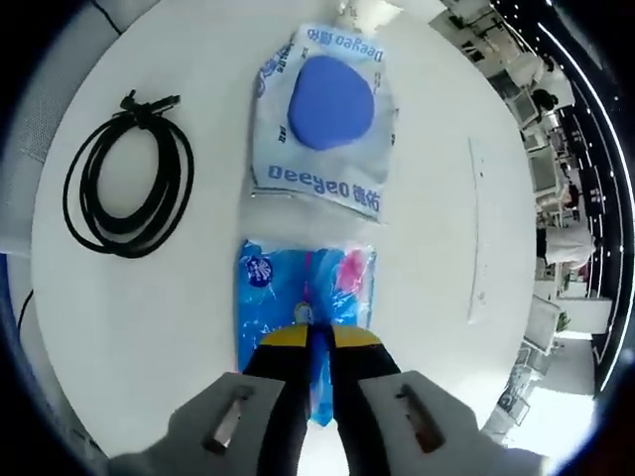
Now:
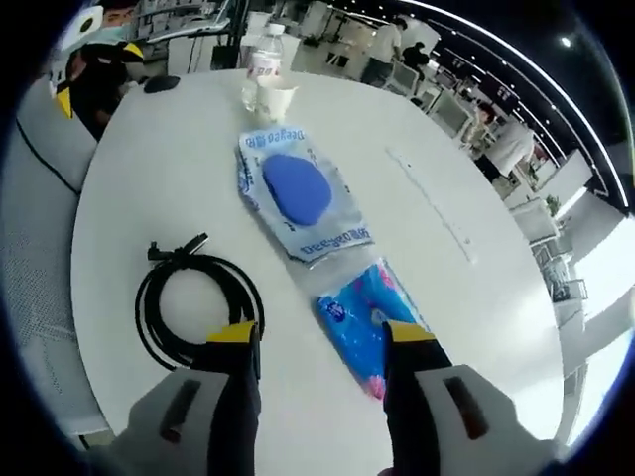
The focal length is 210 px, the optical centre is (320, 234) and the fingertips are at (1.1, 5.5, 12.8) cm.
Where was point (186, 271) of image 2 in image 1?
[142, 131]
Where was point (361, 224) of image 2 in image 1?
[378, 188]
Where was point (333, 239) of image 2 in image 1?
[323, 181]
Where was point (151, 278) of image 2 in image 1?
[109, 126]
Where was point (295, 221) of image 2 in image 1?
[294, 132]
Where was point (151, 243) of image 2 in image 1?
[131, 91]
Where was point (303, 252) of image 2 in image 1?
[267, 171]
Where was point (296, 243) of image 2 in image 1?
[270, 156]
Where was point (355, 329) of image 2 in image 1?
[266, 309]
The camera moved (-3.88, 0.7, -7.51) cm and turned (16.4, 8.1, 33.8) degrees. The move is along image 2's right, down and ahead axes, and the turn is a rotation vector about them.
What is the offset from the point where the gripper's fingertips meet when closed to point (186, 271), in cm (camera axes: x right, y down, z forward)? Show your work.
Same point in image 1: (142, 131)
Lens distortion: too large to triangulate
Depth ≈ 16.4 cm
Right of the camera ≈ -12.5 cm
Down from the camera ≈ 3.5 cm
From the fingertips = (right, down, depth) - fingertips = (-12.5, 3.5, 16.4) - (1.1, 5.5, 12.8) = (-13.6, -2.0, 3.6) cm
Between the fingers? no
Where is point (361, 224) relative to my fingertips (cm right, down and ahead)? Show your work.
Same point in image 1: (378, 188)
Lens distortion: small
With the camera's turn undone = (378, 188) rotated by (-16.4, -8.1, -33.8) degrees = (331, 231)
Disparity in x = 331 - 361 = -30 px
Pixels from centre = 331 - 320 = 11 px
Depth = (focal length · move right - pixels from centre · move ahead) / disparity = (210 · (-3.88) - 11 · (-7.51)) / (-30) = (-814.8 - (-82.61)) / (-30) = -732.19 / (-30) = 24.4 cm
Right of the camera = (x - centre x) · depth / focal length = (361 - 320) · 24.4 / 210 = 4.8 cm
Down from the camera = (y - centre y) · depth / focal length = (224 - 234) · 24.4 / 210 = -1.2 cm
From the fingertips = (right, down, depth) - fingertips = (4.8, -1.2, 24.4) - (1.1, 5.5, 12.8) = (3.7, -6.7, 11.6) cm
Between the fingers? no
